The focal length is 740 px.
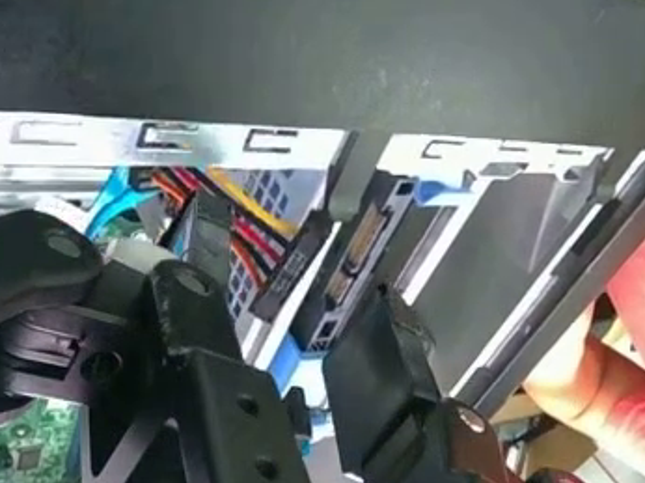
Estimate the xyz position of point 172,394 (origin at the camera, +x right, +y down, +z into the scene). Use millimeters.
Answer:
(-20, 21, 97)

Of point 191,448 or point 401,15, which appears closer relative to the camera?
point 191,448

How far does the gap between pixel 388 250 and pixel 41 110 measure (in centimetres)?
12.8

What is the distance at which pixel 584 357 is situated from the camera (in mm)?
790

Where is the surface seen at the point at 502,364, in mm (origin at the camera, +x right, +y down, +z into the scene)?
(64, 44, 269)

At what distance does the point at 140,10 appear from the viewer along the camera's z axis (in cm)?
11.1

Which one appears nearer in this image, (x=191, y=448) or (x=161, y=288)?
(x=191, y=448)

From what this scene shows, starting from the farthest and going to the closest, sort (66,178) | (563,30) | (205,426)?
(66,178), (563,30), (205,426)

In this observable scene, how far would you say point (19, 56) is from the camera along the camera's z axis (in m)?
0.105

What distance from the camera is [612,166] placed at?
0.718 ft

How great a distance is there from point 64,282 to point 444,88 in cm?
8.9

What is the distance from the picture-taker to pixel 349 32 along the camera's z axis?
0.442 feet

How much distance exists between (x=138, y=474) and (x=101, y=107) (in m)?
0.058

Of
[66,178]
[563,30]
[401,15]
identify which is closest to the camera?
[401,15]

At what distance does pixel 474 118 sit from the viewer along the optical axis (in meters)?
0.167

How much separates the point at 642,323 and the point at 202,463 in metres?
0.743

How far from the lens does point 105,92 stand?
116 millimetres

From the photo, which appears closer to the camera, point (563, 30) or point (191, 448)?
point (191, 448)

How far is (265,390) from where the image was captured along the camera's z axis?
0.317 feet

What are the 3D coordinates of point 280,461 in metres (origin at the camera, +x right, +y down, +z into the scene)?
(-0.005, 0.026, 0.085)

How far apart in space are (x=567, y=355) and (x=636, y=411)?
206 millimetres

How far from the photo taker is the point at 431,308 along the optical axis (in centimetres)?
31.7

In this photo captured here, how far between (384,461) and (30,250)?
7.1 centimetres
